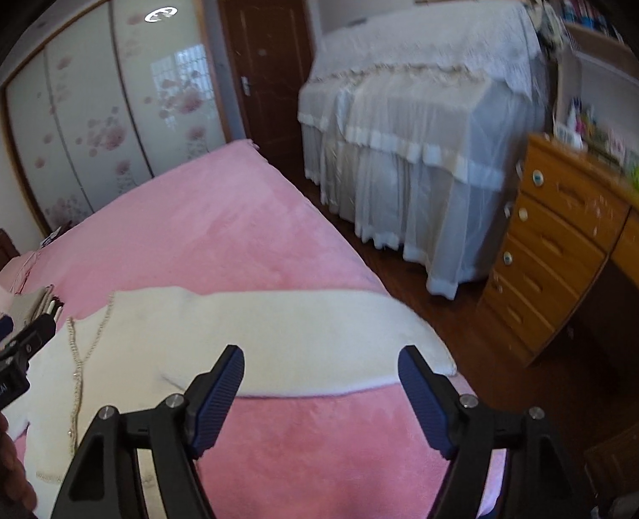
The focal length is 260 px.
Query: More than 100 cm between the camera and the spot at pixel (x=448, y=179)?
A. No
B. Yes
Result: A. No
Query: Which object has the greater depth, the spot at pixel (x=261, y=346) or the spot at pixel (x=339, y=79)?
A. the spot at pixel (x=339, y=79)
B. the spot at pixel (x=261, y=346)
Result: A. the spot at pixel (x=339, y=79)
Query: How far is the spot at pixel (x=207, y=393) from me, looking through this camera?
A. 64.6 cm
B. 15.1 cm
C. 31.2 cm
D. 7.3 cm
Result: D. 7.3 cm
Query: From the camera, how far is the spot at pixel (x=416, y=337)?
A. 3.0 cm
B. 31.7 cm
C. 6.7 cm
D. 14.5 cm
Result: B. 31.7 cm
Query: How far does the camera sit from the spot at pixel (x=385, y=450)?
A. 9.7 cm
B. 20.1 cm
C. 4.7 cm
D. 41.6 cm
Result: B. 20.1 cm
